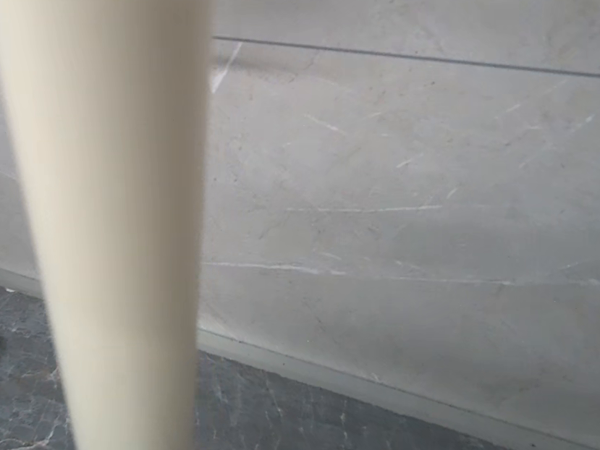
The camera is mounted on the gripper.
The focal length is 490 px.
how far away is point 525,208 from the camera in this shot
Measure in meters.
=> 0.316m or so.
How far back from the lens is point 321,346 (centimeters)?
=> 39.8cm.
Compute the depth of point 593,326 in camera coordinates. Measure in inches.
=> Maybe 13.8in.
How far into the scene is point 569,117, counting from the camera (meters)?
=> 0.287m.
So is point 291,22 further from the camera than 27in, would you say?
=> no
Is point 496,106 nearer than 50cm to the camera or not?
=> yes
